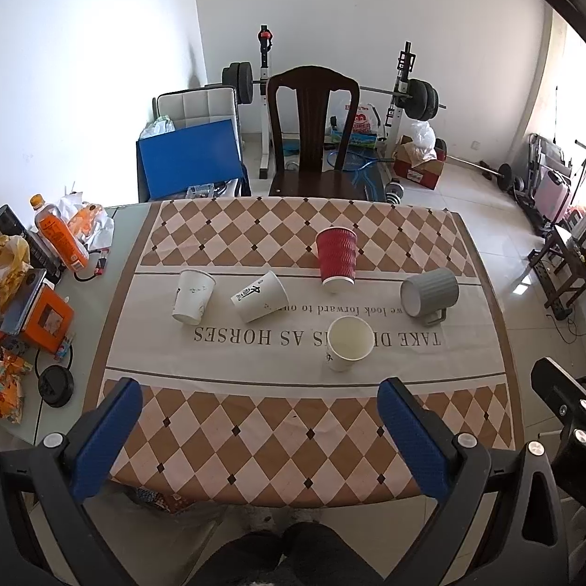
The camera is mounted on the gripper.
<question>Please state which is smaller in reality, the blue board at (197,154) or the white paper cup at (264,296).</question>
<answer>the white paper cup</answer>
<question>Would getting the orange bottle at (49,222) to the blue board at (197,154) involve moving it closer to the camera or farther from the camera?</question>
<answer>farther</answer>
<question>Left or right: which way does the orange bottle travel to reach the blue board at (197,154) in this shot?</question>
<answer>right</answer>
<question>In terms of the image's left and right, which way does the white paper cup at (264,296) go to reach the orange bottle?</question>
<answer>left</answer>
